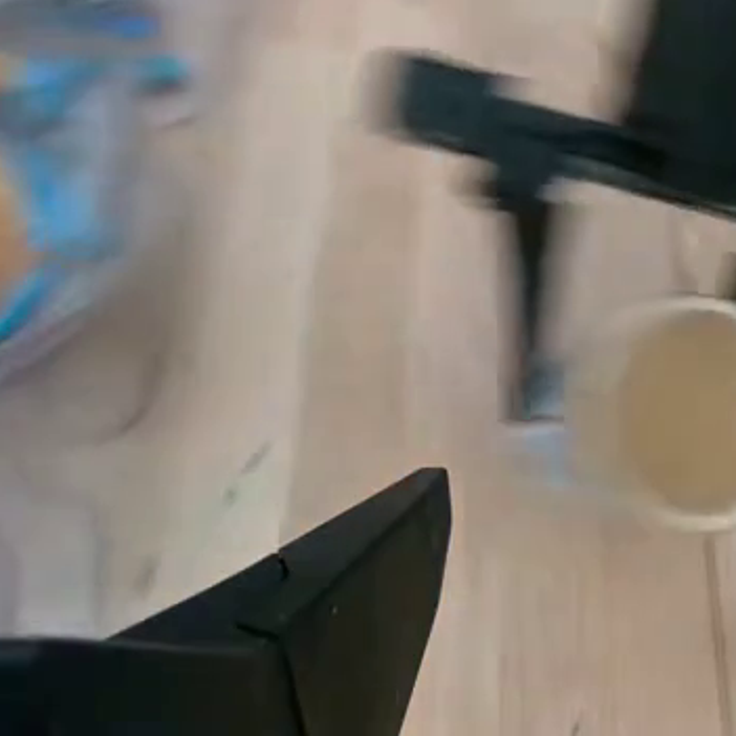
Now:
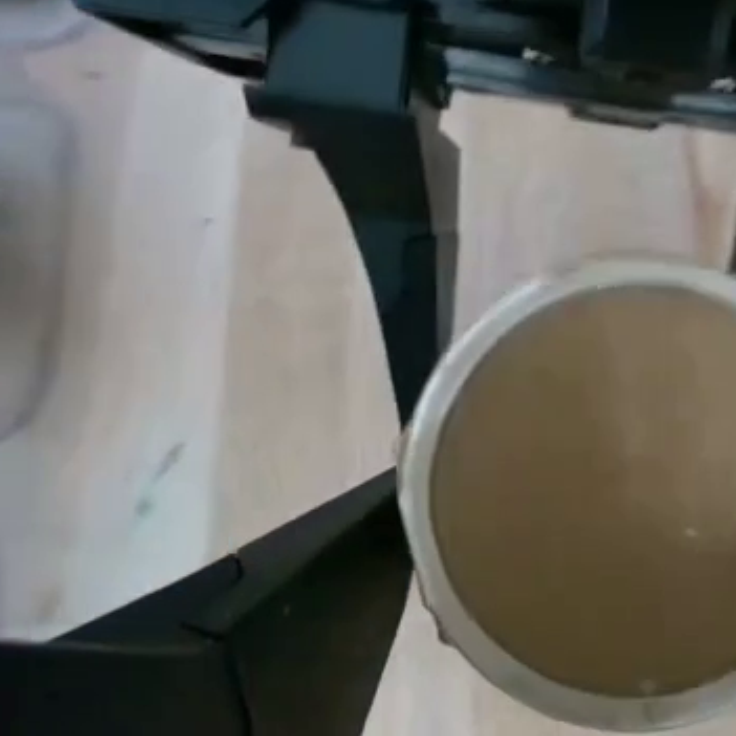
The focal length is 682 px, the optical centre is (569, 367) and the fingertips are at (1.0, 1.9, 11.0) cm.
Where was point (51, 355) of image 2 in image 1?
[159, 374]
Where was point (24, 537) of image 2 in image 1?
[127, 521]
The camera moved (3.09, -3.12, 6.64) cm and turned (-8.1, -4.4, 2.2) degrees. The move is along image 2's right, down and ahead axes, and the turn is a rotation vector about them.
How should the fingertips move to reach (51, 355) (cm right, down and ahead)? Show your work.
Match in image 1: (159, 374)
Lens distortion: small
With the camera's turn undone = (159, 374) rotated by (8.1, 4.4, -2.2) degrees = (224, 293)
Shift in x = 224 - 51 = 173 px
Pixels from centre = 224 - 569 = -345 px
Depth = (focal length * move right - pixels from centre * move ahead) / shift = (682 * 3.09 - (-345) * 6.64) / 173 = (2107.38 - (-2290.8)) / 173 = 4398.18 / 173 = 25.4 cm
Right of the camera ≈ -19.6 cm
Down from the camera ≈ -0.5 cm
Offset = (right, down, depth) - fingertips = (-19.6, -0.5, 25.4) - (1.0, 1.9, 11.0) = (-20.6, -2.4, 14.4) cm
Between the fingers? no
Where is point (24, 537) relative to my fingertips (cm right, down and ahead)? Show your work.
Match in image 1: (127, 521)
Lens distortion: small
With the camera's turn undone = (127, 521) rotated by (8.1, 4.4, -2.2) degrees = (211, 432)
Shift in x = 211 - 24 = 187 px
Pixels from centre = 211 - 569 = -358 px
Depth = (focal length * move right - pixels from centre * move ahead) / shift = (682 * 3.09 - (-358) * 6.64) / 187 = (2107.38 - (-2377.12)) / 187 = 4484.5 / 187 = 24.0 cm
Right of the camera ≈ -19.5 cm
Down from the camera ≈ 6.1 cm
Offset = (right, down, depth) - fingertips = (-19.5, 6.1, 24.0) - (1.0, 1.9, 11.0) = (-20.5, 4.2, 13.0) cm
Between the fingers? no
